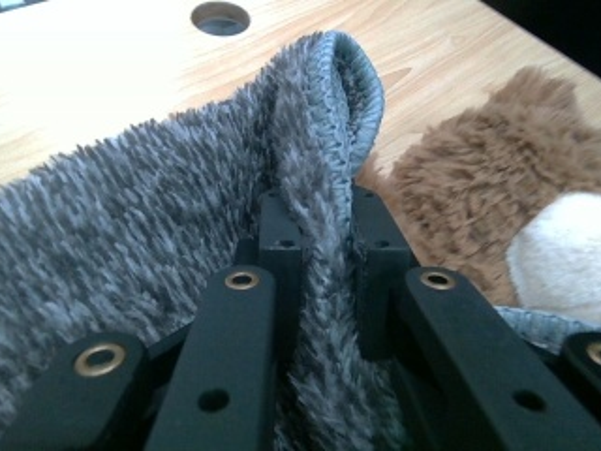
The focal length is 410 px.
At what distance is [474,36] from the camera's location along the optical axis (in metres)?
0.390

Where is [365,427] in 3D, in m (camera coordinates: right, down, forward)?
(0.013, 0.040, 0.080)

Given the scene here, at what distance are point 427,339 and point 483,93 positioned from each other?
0.335m

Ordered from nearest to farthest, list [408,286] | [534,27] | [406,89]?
[408,286], [406,89], [534,27]

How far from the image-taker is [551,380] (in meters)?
0.054

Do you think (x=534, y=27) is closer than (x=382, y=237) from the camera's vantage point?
No

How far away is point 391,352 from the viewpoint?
85 mm

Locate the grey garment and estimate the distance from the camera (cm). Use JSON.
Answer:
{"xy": [320, 226], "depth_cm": 9.4}

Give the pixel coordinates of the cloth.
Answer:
(126, 245)

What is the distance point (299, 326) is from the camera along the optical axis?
88 mm

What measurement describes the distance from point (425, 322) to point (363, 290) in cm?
2.0

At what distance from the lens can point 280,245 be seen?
0.088m

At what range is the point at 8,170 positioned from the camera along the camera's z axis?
9.41 inches

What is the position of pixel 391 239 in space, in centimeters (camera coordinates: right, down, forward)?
(1.9, 0.3, 8.8)

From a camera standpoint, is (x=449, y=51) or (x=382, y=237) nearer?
(x=382, y=237)

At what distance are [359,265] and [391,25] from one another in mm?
358

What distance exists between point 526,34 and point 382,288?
1.412 ft

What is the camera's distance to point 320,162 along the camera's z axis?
0.099 metres

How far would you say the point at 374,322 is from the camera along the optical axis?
3.41 inches
